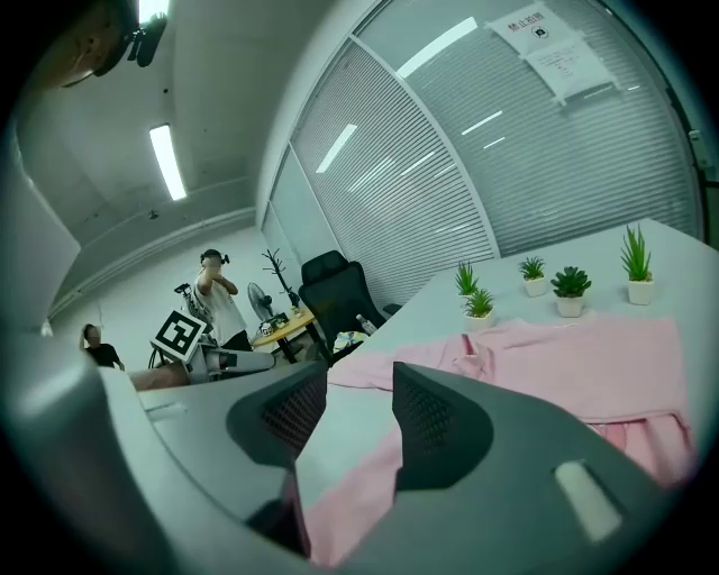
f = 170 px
1. How big is the depth gap between the spot at pixel (x=214, y=212) and the spot at pixel (x=293, y=193) in cm? Tell me briefly.
The spot at pixel (x=214, y=212) sits 70.9 centimeters further back.
2. How big is the depth gap between the spot at pixel (x=347, y=352) and the spot at pixel (x=292, y=421) in cm? Tell me briefly.
The spot at pixel (x=347, y=352) sits 97.9 centimeters further back.
3. How big is the depth gap between the spot at pixel (x=370, y=251) and the spot at pixel (x=369, y=178) in cm? Tell me briefly.
The spot at pixel (x=370, y=251) sits 27.4 centimeters further back.
